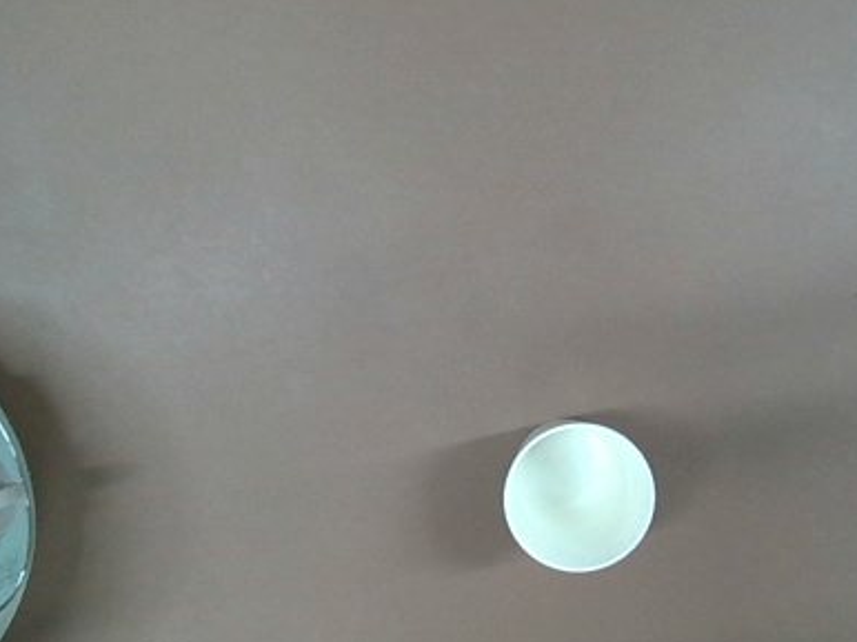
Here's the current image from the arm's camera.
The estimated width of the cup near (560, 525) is 7.9 cm.
